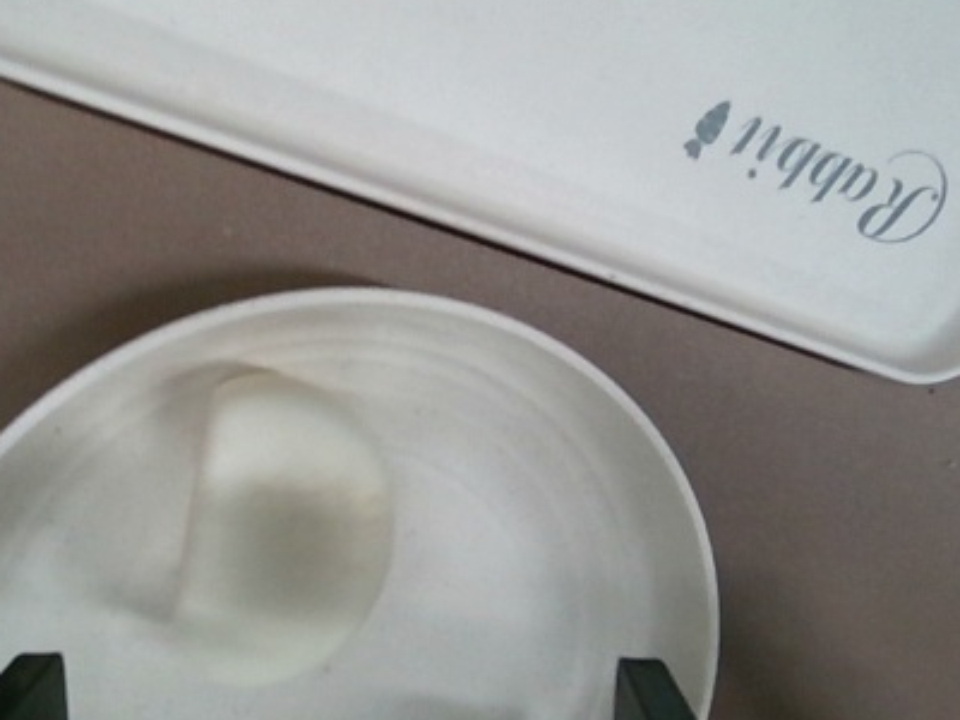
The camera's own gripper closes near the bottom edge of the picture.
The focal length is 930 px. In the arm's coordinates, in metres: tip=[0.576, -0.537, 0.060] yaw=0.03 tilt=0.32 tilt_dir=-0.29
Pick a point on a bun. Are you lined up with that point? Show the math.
Bun: pixel (277, 524)
Going straight down, the gripper lands at: (281, 585)
Error right in the picture ~ -0.001 m
Error up in the picture ~ 0.016 m
Picture right, in the arm's axes = (cos(yaw), sin(yaw)) = (cos(0.03), sin(0.03)) = (1.000, 0.030)
Picture up, in the arm's axes = (-sin(yaw), cos(yaw)) = (-0.030, 1.000)
Move = error right * picture right + error up * picture up = -0.001 * (1.000, 0.030) + 0.016 * (-0.030, 1.000) = (-0.001, 0.016) m
New position = tip + move = (0.576, -0.537) + (-0.001, 0.016) = (0.575, -0.521) m
Distance to move = sqrt((-0.001)**2 + 0.016**2) = 0.016 m
Lined up (within 0.02 m)? 0.016 < 0.02, so yes
